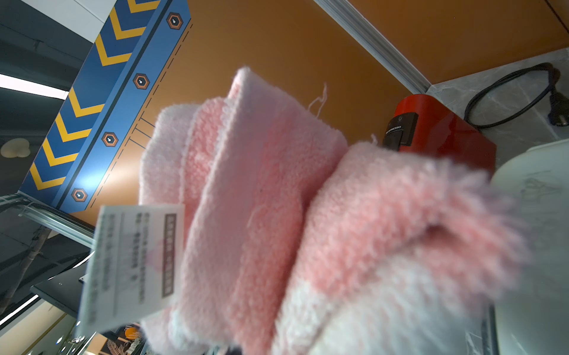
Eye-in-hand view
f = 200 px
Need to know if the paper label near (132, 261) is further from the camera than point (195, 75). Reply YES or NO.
NO.
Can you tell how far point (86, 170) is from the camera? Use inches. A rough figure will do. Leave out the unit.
25
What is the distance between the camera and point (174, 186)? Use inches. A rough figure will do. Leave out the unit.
3
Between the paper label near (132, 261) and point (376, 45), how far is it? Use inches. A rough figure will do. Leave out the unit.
33
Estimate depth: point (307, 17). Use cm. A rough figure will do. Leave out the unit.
65
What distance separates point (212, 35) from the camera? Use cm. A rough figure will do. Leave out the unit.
62
